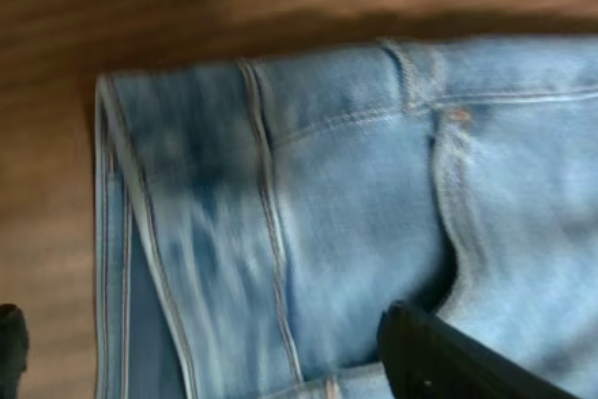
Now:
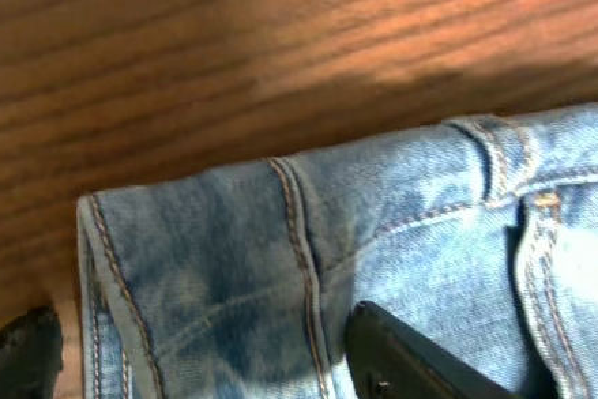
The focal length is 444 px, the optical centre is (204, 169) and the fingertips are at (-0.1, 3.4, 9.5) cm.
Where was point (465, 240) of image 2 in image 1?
[391, 140]
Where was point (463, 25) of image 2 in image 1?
out of view
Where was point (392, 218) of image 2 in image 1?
[331, 115]
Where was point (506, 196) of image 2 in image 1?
[423, 108]
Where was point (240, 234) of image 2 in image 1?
[213, 116]
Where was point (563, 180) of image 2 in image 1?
[473, 101]
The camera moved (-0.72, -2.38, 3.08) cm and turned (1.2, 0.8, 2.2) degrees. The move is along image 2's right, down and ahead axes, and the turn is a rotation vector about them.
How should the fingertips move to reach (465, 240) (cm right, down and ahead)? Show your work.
Match in image 1: (391, 140)
Lens distortion: small
Corrected for the turn = (391, 140) rotated by (-1.2, -0.8, -2.2) degrees = (382, 142)
Shift in y = 142 − 240 = -98 px
Pixels from centre = 142 − 169 = -27 px
Depth = (focal length × move down − pixels from centre × move ahead) / shift = (444 × (-2.38) − (-27) × 3.08) / (-98) = (-1056.72 − (-83.16)) / (-98) = -973.56 / (-98) = 9.9 cm
Right of the camera = (x − centre x) × depth / focal length = (465 − 204) × 9.9 / 444 = 5.8 cm
Down from the camera = (y − centre y) × depth / focal length = (240 − 169) × 9.9 / 444 = 1.6 cm
From the fingertips = (right, down, depth) − fingertips = (5.8, 1.6, 9.9) − (-0.1, 3.4, 9.5) = (5.9, -1.8, 0.4) cm
Would closing now pinch that exact spot? no
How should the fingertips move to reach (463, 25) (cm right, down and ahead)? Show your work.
Match in image 1: out of view, so can't triangulate
Estimated depth ≈ 10.7 cm
Right of the camera = (x − centre x) × depth / focal length = (463 − 204) × 10.7 / 444 = 6.2 cm
Down from the camera = (y − centre y) × depth / focal length = (25 − 169) × 10.7 / 444 = -3.5 cm
From the fingertips = (right, down, depth) − fingertips = (6.2, -3.5, 10.7) − (-0.1, 3.4, 9.5) = (6.3, -6.9, 1.2) cm
Would closing now pinch that exact spot? no
